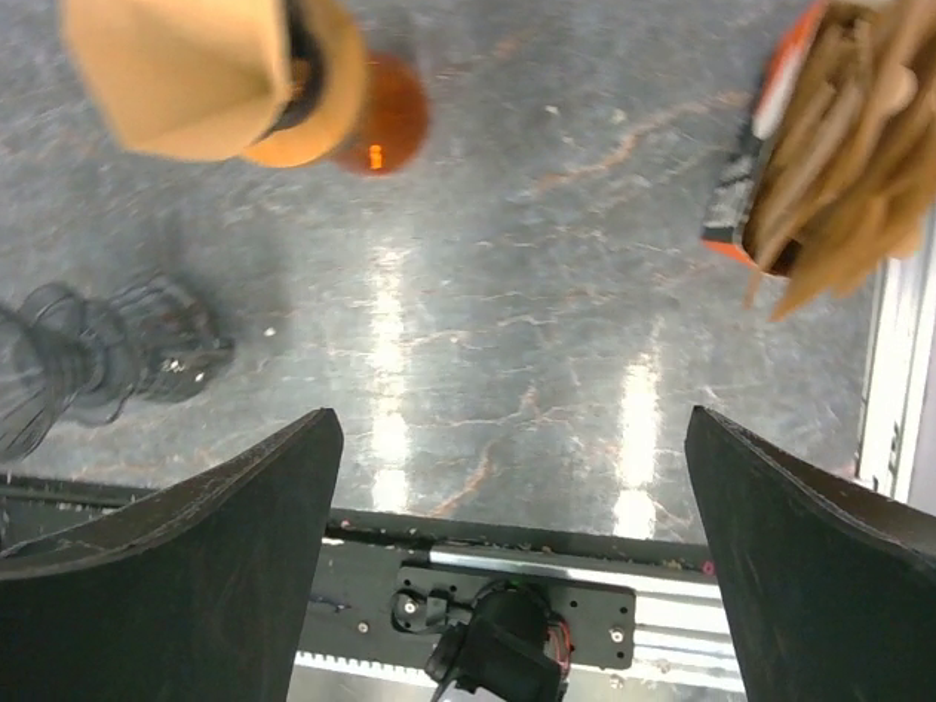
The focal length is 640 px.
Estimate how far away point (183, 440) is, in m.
0.56
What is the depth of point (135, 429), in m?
0.57
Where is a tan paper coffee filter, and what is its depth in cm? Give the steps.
Position in the image: (178, 52)
Edges: (82, 77), (365, 77)
Size in pixels = 365 - 82 = 283 px
True size ≈ 12.9 cm
Depth = focal length · true size / size in pixels = 640 · 12.9 / 283 = 29.2 cm
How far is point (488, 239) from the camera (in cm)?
48.7
